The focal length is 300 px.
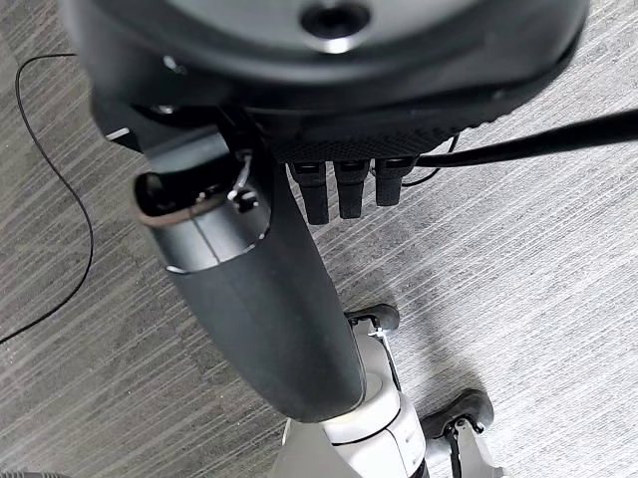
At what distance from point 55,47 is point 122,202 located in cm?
42.0

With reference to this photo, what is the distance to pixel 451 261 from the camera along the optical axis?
55.8cm

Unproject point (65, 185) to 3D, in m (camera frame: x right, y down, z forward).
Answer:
(-0.580, -0.145, 0.693)

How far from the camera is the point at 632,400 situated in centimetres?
50.4

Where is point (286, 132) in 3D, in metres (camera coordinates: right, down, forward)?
(-0.007, -0.026, 0.068)

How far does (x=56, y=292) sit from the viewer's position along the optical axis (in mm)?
699

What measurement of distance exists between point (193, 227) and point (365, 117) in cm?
4.3

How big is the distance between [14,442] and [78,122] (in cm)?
80.4

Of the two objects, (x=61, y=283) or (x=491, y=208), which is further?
(x=61, y=283)

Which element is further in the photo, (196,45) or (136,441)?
(136,441)

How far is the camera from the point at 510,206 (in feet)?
1.781

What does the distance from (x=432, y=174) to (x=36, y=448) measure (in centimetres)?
110.7

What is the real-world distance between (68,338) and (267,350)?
2.798ft

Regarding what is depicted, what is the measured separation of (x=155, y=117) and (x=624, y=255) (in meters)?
0.715

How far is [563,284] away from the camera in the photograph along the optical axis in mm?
527

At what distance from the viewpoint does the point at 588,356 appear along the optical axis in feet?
1.701

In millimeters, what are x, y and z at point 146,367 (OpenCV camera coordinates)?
(-376, 262, 661)

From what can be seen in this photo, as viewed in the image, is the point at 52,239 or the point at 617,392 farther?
the point at 52,239

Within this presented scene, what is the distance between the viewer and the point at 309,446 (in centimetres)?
21.8

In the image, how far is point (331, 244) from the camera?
0.597 metres

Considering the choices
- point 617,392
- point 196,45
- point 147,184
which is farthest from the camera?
point 617,392

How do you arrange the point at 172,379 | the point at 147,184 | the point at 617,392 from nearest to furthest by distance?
1. the point at 147,184
2. the point at 617,392
3. the point at 172,379

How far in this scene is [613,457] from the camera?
0.508m
